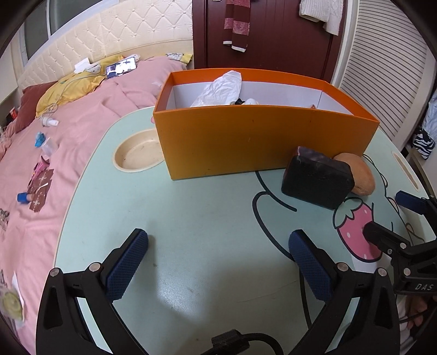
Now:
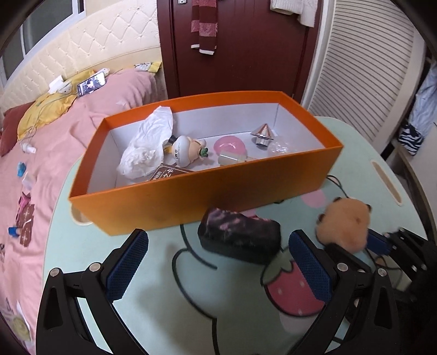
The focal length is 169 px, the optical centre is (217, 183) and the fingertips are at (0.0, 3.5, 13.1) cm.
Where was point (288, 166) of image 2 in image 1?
[346, 125]
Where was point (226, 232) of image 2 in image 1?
[317, 162]
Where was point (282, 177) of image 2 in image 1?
[340, 135]
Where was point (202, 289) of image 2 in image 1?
[286, 230]
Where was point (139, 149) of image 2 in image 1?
[208, 104]
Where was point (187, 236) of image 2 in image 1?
[263, 180]
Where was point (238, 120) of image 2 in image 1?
[290, 99]
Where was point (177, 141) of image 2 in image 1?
[246, 102]
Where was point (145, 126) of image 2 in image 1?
[214, 86]
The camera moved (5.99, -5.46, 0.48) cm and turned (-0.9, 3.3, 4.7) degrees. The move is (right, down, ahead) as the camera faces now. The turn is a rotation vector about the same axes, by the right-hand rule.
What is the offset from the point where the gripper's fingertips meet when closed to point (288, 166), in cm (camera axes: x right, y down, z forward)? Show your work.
In image 1: (346, 125)
Lens distortion: too large to triangulate
Estimated depth ~ 12.1 cm
Right of the camera ~ 5.5 cm
Down from the camera ~ -1.2 cm
From the fingertips = (right, down, depth) - fingertips = (5.5, -1.2, 12.1) - (0.0, 3.5, 13.1) = (5.5, -4.7, -1.0) cm
Would closing now pinch that exact spot? no
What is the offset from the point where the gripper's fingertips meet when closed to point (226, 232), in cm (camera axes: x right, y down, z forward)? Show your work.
In image 1: (317, 162)
Lens distortion: noticeable, but triangulation still works here
Without the rotation = (317, 162) rotated by (0.9, -3.3, -4.7) degrees = (302, 152)
Disparity in y = 152 - 232 = -80 px
Pixels from centre = 152 - 183 = -31 px
Depth = (focal length * move down - pixels from centre * move ahead) / disparity = (169 * (-5.46) - (-31) * 0.48) / (-80) = (-922.74 - (-14.88)) / (-80) = -907.86 / (-80) = 11.3 cm
Right of the camera = (x - centre x) * depth / focal length = (226 - 217) * 11.3 / 169 = 0.6 cm
Down from the camera = (y - centre y) * depth / focal length = (232 - 183) * 11.3 / 169 = 3.3 cm
From the fingertips = (right, down, depth) - fingertips = (0.6, 3.3, 11.3) - (0.0, 3.5, 13.1) = (0.6, -0.2, -1.8) cm
Would closing now pinch that exact spot? yes
